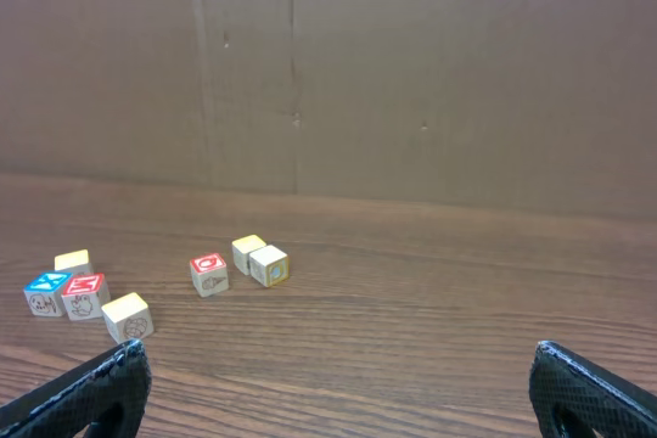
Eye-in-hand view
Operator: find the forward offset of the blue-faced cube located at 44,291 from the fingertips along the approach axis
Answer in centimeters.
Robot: About 22.8 cm, forward only.
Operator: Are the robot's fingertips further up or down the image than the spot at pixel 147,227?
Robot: The robot's fingertips are further down in the image.
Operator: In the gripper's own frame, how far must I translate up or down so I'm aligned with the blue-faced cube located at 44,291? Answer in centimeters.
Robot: Shift 14.2 cm down.
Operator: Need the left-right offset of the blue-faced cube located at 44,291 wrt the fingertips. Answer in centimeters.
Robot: 27.3 cm left or so.
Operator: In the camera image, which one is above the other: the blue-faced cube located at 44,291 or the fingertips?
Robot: The blue-faced cube located at 44,291 appears above the fingertips in the camera image.
